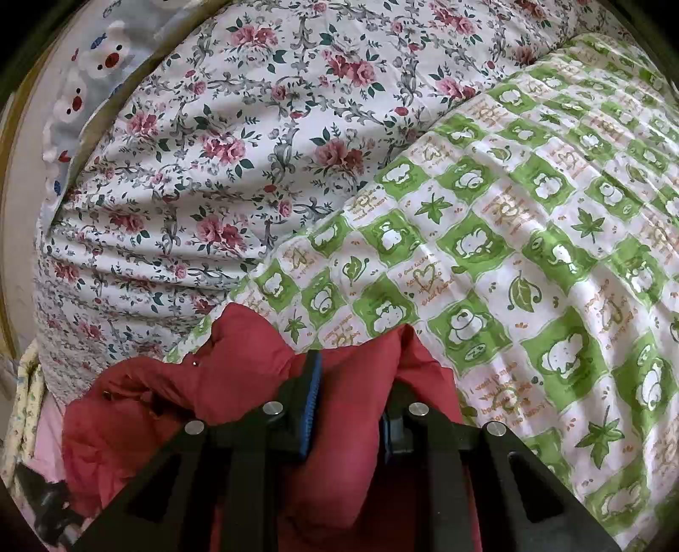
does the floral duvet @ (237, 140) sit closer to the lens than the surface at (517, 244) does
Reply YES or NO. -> NO
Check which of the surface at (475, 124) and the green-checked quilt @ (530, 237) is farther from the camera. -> surface at (475, 124)
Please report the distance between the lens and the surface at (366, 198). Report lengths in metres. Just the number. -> 0.22
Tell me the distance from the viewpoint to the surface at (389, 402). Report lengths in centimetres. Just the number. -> 9
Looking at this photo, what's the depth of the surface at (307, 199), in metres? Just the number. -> 0.25
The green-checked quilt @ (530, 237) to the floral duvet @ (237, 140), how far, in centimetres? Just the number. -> 25
